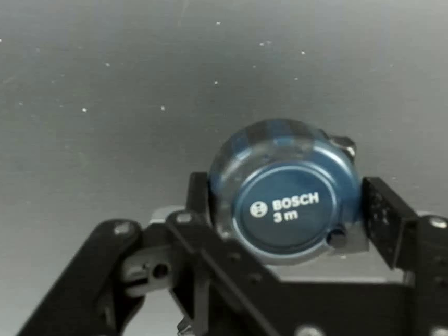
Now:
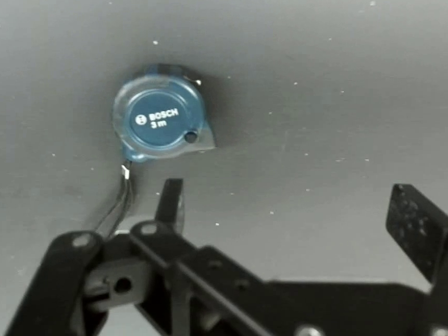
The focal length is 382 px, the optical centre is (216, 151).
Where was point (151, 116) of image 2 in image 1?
moved
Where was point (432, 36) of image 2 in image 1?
out of view
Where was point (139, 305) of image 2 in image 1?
on the gripper
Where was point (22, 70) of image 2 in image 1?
out of view
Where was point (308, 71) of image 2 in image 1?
out of view
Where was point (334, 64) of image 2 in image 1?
out of view
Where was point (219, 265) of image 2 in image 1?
on the gripper
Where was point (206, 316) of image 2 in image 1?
on the gripper
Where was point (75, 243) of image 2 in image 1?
on the gripper
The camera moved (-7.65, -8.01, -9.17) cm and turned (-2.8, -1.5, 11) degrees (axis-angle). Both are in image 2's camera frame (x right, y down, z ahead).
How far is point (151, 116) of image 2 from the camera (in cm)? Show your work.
In image 1: it moved, so can't triangulate
Depth by eye ≈ 23.9 cm
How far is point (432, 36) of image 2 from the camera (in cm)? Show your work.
In image 1: out of view, so can't triangulate
Depth by eye ≈ 26.4 cm
